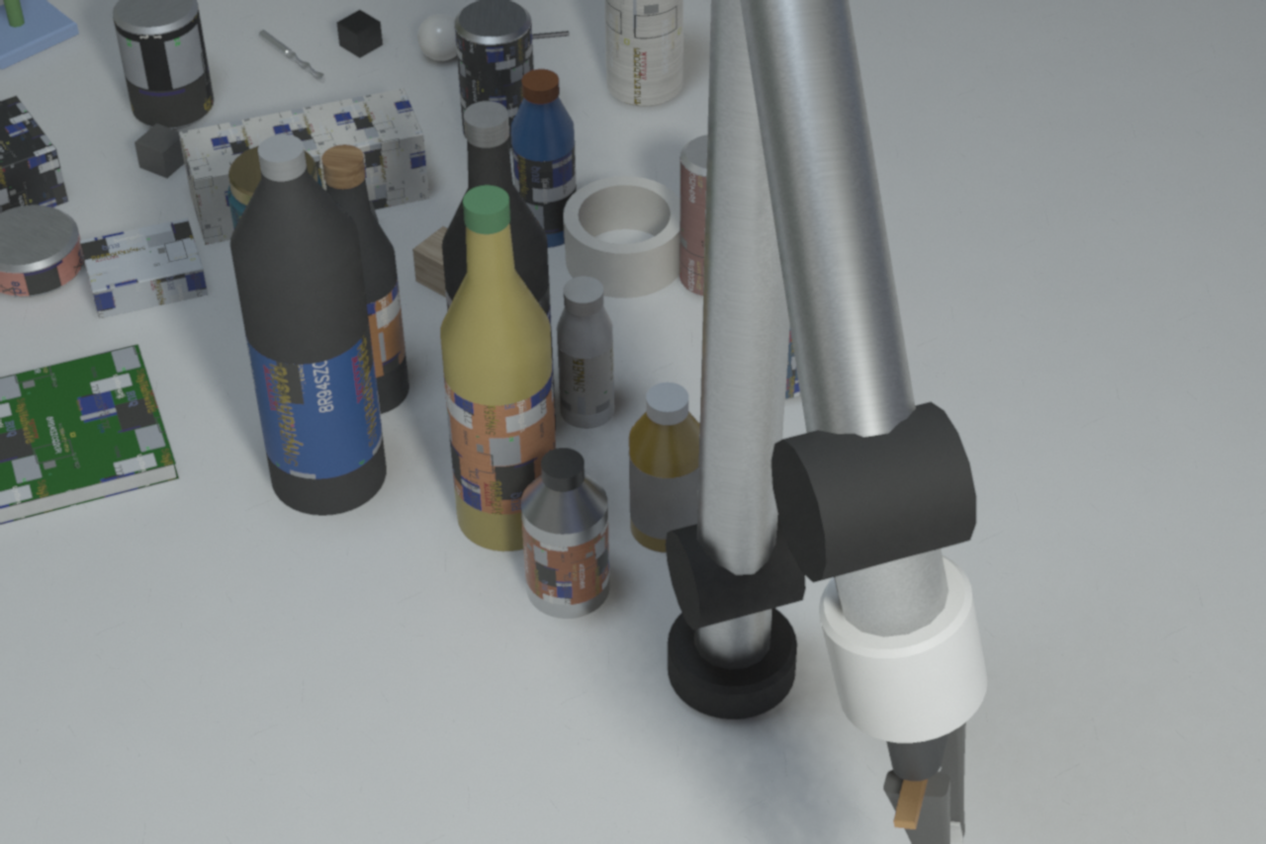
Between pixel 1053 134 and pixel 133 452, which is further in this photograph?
pixel 1053 134

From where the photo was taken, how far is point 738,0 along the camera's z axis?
3.833 feet

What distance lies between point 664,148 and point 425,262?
27.2 cm

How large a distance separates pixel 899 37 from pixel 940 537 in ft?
3.845

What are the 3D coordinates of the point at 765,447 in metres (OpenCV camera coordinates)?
(0.081, 0.015, 1.407)

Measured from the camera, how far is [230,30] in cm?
215.4

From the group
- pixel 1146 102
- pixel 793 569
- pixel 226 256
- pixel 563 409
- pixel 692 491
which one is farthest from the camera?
pixel 1146 102

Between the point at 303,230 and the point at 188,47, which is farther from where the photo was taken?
the point at 188,47

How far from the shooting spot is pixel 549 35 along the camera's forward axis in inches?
84.16

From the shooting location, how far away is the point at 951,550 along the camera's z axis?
1678mm

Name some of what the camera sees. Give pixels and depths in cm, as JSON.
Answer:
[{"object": "box", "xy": [143, 268], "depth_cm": 186.6}]

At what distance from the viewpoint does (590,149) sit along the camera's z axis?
202.0 centimetres

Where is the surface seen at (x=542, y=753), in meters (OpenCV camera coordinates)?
(-0.061, 0.225, 1.551)

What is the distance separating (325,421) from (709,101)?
51.3 centimetres

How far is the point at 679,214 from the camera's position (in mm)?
1843

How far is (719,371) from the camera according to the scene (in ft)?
4.468

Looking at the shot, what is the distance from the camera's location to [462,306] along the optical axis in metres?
1.545

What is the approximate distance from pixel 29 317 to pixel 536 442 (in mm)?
504
